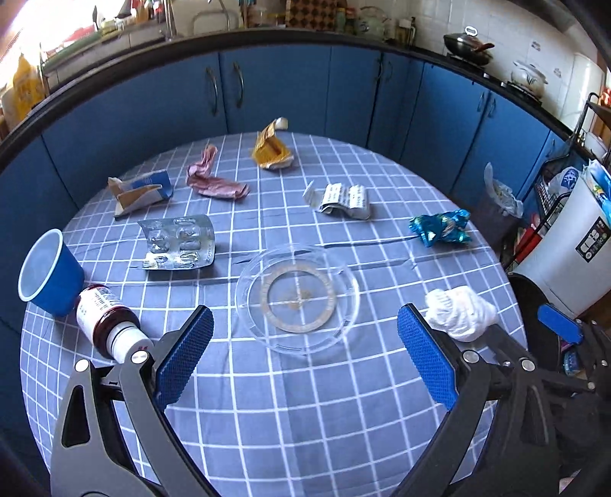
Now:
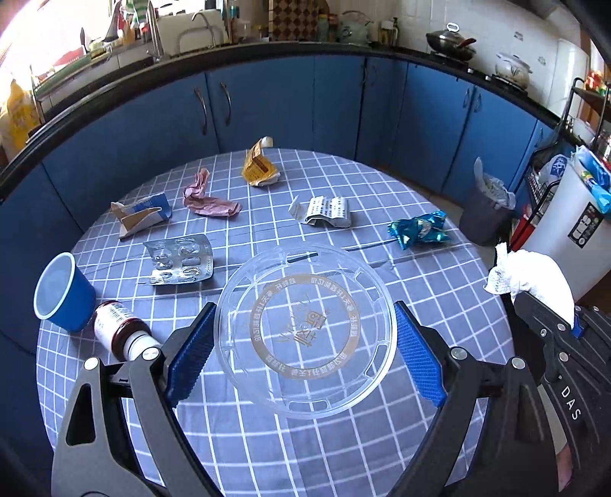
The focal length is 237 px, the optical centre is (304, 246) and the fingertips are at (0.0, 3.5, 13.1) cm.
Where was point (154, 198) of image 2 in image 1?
[155, 175]
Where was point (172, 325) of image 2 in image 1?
[164, 316]
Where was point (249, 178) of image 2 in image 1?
[259, 160]
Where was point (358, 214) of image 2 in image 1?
[377, 206]
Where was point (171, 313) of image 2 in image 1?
[163, 303]
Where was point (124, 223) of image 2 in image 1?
[120, 200]
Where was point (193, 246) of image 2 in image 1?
[194, 229]
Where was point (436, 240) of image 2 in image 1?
[458, 240]
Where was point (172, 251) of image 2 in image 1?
[169, 233]
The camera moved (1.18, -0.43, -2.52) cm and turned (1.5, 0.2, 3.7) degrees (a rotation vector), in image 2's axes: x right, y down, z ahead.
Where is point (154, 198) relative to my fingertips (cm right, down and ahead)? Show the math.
Same point in image 1: (155, 175)
Lens distortion: too large to triangulate
Depth by eye ≈ 26.2 cm
Right of the camera ≈ -19.8 cm
Down from the camera ≈ -6.3 cm
From the fingertips = (right, down, depth) - fingertips = (-19.8, -6.3, 26.2) - (0.0, 3.5, 13.1) = (-19.8, -9.8, 13.1) cm
Would closing now pinch that exact spot? no
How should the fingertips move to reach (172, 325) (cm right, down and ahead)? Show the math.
Same point in image 1: (164, 316)
Lens distortion: too large to triangulate
Depth by eye ≈ 18.2 cm
Right of the camera ≈ -12.0 cm
Down from the camera ≈ 7.1 cm
From the fingertips = (right, down, depth) - fingertips = (-12.0, 7.1, 18.2) - (0.0, 3.5, 13.1) = (-12.0, 3.6, 5.1) cm
Would closing now pinch that exact spot? no
